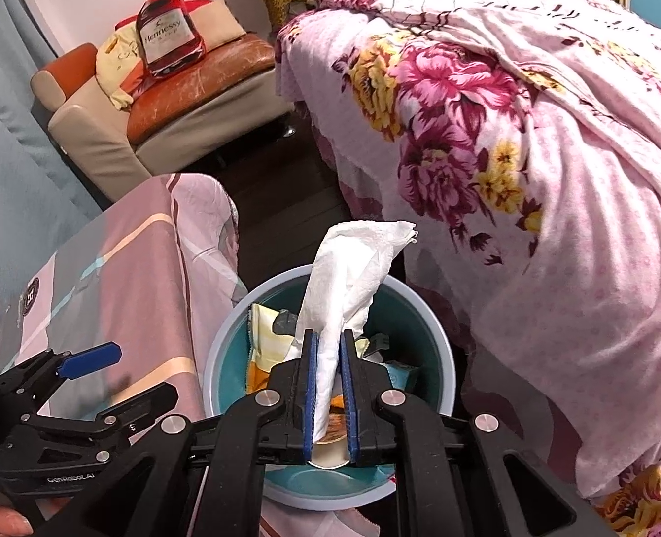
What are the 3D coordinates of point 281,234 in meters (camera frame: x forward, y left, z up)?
(1.001, 0.165, 0.114)

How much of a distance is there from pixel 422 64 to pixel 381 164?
0.493ft

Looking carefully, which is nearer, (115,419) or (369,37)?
(115,419)

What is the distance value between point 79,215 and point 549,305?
1.249 meters

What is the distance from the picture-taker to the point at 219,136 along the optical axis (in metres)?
1.041

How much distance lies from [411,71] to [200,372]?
0.370 meters

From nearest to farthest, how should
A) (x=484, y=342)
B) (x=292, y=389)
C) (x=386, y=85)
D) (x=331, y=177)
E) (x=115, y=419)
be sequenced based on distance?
(x=292, y=389), (x=115, y=419), (x=484, y=342), (x=386, y=85), (x=331, y=177)

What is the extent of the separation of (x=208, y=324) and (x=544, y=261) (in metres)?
0.349

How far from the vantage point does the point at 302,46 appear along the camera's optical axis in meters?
0.431

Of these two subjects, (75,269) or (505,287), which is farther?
(75,269)

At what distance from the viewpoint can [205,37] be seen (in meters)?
0.972

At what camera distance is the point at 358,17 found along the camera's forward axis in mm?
389

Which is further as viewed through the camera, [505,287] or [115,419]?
[505,287]

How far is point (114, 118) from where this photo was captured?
896mm

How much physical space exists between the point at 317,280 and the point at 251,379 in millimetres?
223

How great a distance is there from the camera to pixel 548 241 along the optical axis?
161mm

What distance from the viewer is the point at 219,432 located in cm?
6.3

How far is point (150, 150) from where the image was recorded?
37.27 inches

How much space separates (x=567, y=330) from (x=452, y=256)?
0.158m

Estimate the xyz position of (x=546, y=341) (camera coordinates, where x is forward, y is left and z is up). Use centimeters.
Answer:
(17.6, -15.9, -5.4)

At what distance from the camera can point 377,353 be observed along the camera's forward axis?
33.9cm

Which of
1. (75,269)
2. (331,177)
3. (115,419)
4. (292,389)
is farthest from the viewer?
(331,177)

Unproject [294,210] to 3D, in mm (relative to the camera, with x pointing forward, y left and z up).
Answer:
(1044, 127, 202)
